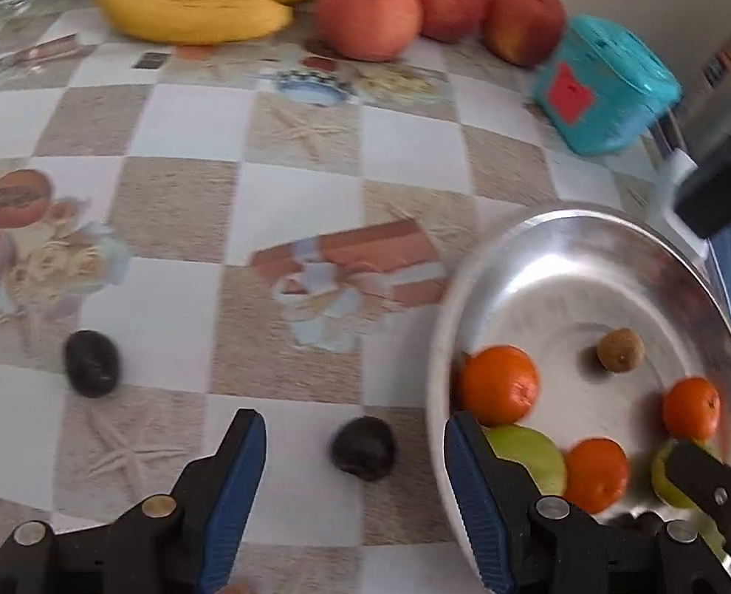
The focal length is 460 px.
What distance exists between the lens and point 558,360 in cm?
22.3

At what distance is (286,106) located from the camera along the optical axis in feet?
0.83

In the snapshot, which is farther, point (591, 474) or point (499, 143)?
point (499, 143)

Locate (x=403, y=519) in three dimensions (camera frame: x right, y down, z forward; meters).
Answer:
(0.017, 0.093, 0.174)

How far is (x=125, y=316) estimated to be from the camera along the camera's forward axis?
0.18 m

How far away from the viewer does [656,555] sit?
2.44 inches

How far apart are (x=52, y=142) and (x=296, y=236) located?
0.537ft

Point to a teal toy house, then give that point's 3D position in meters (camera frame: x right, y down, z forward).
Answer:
(605, 83), at (0.161, -0.142, 0.248)

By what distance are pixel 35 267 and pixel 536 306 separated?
260 mm

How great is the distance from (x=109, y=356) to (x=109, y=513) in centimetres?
6.5

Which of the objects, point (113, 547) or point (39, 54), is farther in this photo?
point (39, 54)

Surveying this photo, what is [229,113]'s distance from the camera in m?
0.24

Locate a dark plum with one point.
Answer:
[362,447]

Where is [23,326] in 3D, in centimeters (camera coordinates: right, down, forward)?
(-16.1, 1.4, 16.9)

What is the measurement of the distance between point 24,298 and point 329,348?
0.500ft

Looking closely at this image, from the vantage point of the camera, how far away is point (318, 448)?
7.09 inches

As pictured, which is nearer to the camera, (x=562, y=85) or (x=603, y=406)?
(x=603, y=406)

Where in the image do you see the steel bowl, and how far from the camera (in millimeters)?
(565, 253), 240 millimeters

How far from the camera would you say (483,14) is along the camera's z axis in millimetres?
308

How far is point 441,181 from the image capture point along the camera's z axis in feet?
0.83
